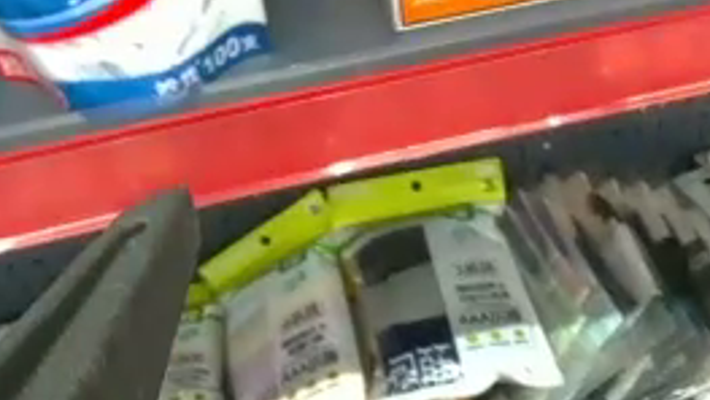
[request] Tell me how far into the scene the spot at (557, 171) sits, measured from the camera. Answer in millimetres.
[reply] 826 millimetres
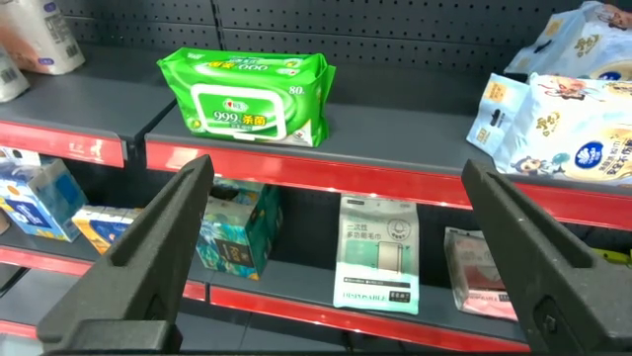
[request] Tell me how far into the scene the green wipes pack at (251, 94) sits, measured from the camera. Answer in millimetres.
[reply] 375 millimetres
